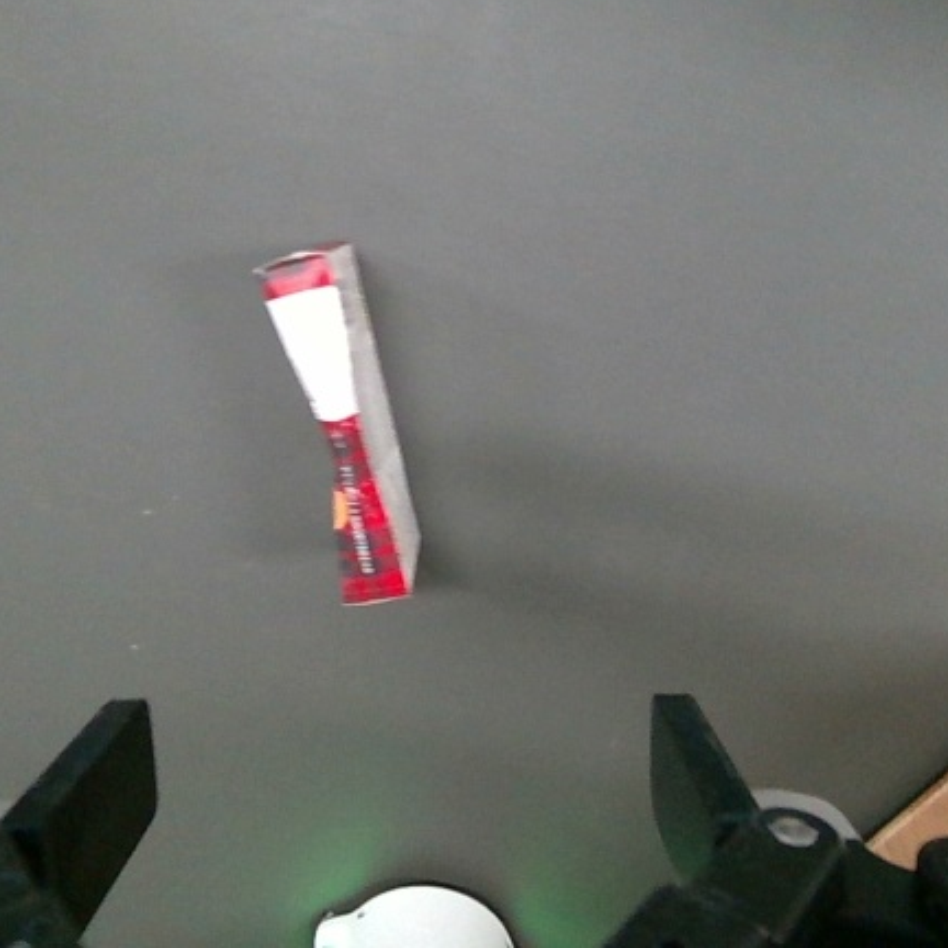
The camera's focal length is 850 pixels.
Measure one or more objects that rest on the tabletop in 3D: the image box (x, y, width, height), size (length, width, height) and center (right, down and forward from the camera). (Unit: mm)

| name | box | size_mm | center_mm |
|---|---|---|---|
| red and white box | [257, 241, 162, 365] | [206, 45, 106] | [-74, -39, 531] |

